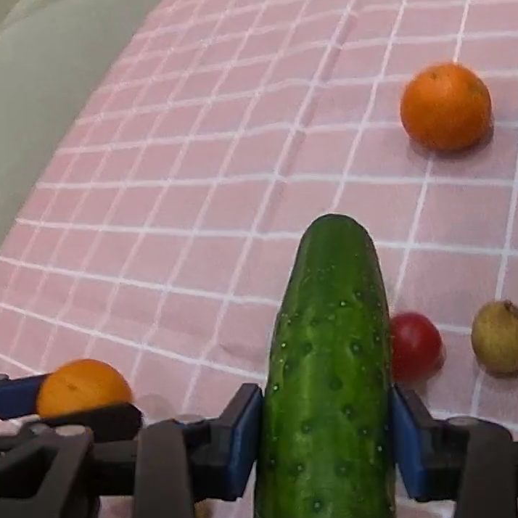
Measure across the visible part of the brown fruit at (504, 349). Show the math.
Real size: about 3.1 cm
Edges: (504, 299), (504, 378)
Size in the image = 378 - 299 = 79 px
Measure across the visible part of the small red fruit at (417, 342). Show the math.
Real size: about 2.9 cm
Edges: (416, 312), (419, 382)
Size in the image = sqrt((419 - 416)^2 + (382 - 312)^2) = 70 px
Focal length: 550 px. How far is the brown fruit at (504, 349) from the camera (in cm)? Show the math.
Distance from the camera = focal length * real size / size in the image = 550 * 3.1 / 79 = 21.6 cm
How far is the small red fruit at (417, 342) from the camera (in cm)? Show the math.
Distance from the camera = focal length * real size / size in the image = 550 * 2.9 / 70 = 22.8 cm
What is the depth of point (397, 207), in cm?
27.4
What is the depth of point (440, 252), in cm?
25.2
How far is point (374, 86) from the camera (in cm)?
32.6
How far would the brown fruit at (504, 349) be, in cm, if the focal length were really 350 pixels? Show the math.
Distance from the camera = focal length * real size / size in the image = 350 * 3.1 / 79 = 13.7 cm
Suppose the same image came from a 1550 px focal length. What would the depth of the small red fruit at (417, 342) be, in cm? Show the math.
Distance from the camera = focal length * real size / size in the image = 1550 * 2.9 / 70 = 64.2 cm
